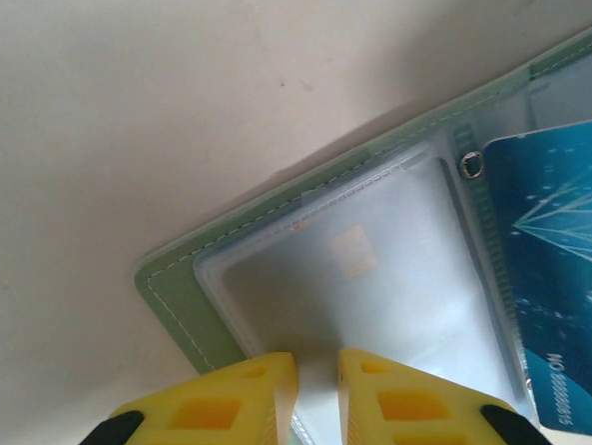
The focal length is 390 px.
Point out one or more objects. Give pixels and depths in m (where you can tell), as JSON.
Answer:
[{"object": "sage-green wallet", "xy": [174, 292], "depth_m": 0.087}, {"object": "clear pocket", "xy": [362, 273]}]

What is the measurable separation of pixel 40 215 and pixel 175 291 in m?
0.030

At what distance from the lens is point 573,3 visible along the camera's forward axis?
0.092 meters

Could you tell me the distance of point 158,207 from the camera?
81mm

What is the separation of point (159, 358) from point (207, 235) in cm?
3.2

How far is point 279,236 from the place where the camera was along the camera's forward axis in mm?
88

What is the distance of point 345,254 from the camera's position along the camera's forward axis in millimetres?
92

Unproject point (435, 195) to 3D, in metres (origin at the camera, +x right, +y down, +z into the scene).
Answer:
(0.034, -0.007, 0.094)

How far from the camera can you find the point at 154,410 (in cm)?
6.4

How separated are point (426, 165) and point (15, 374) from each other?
10.1cm

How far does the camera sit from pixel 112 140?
0.245 feet

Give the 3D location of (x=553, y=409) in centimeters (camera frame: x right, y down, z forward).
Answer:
(6.7, 4.9, 10.0)

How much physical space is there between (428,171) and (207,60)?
0.054 m

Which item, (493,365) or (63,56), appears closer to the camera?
(63,56)

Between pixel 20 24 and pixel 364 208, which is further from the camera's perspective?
pixel 364 208

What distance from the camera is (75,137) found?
73 mm

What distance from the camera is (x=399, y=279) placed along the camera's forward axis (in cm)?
9.7

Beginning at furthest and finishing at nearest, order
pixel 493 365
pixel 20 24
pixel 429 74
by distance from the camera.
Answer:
1. pixel 493 365
2. pixel 429 74
3. pixel 20 24
